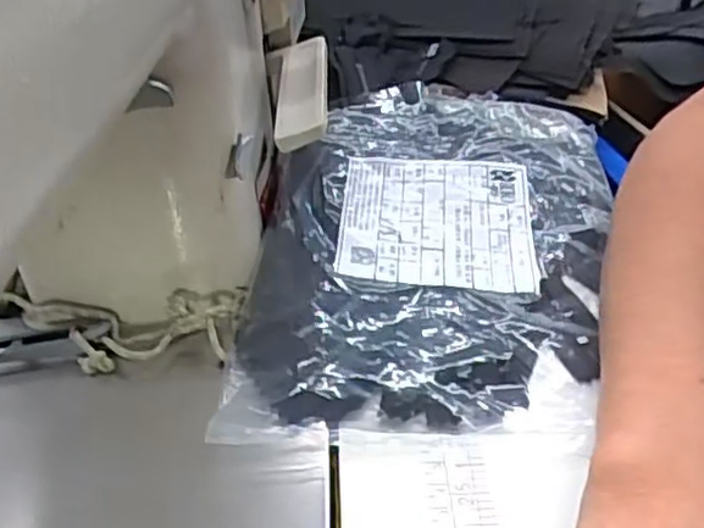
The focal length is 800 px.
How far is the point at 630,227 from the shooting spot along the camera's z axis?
0.323 metres

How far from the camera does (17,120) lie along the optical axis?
454 millimetres

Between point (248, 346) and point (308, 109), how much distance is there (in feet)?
0.394

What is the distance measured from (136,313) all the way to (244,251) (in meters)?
0.057

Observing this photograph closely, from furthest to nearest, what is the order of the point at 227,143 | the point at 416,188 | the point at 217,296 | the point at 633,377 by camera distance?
the point at 416,188 → the point at 217,296 → the point at 227,143 → the point at 633,377

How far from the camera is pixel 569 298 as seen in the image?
0.354 metres

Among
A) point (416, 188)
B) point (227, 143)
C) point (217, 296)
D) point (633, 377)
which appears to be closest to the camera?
point (633, 377)

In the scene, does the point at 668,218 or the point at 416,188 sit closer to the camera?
the point at 668,218

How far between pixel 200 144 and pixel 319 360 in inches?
3.88

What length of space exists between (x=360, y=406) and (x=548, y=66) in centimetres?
31.6

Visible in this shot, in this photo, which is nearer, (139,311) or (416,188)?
(139,311)

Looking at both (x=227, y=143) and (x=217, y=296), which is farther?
(x=217, y=296)

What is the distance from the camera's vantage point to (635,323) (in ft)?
0.921

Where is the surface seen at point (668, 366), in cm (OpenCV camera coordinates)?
(10.1, 3.3, 26.0)

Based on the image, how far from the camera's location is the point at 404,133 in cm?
43.1

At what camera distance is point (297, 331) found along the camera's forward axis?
0.328m

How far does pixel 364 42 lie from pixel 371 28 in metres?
0.022

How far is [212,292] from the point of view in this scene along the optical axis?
359mm

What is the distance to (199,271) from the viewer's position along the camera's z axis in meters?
0.352

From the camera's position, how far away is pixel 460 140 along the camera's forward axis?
0.421m

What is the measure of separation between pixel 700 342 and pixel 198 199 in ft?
0.649

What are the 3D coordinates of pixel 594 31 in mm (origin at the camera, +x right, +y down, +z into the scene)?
(158, -152, 531)

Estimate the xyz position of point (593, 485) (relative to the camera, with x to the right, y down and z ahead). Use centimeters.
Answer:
(7.2, 6.6, 24.0)
